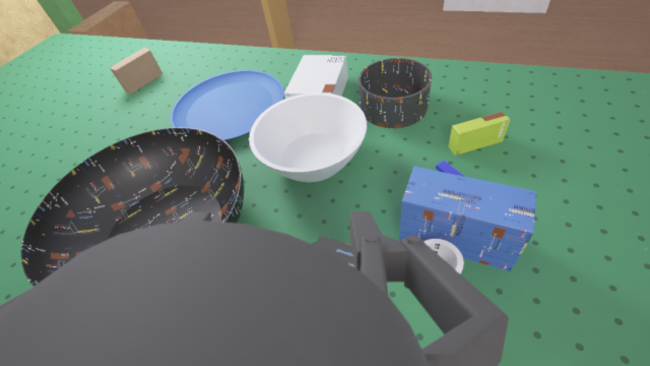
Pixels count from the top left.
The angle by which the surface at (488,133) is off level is 90°.
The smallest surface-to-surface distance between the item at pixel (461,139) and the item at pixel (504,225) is 9.7 cm.
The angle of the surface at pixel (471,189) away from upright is 90°.
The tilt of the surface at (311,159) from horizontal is 0°.
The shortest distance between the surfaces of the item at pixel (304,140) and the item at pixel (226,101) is 3.7 cm.
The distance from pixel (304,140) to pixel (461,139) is 20.8 cm.
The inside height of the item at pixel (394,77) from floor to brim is 4.8 cm.
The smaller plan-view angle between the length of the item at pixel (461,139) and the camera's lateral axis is 15°.
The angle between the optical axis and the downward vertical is 41°.
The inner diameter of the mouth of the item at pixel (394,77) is 9.5 cm.
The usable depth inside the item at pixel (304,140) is 4.7 cm.
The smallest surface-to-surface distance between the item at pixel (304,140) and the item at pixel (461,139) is 10.7 cm.
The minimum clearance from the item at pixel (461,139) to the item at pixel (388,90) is 6.3 cm.
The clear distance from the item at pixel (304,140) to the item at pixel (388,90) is 2.8 cm.
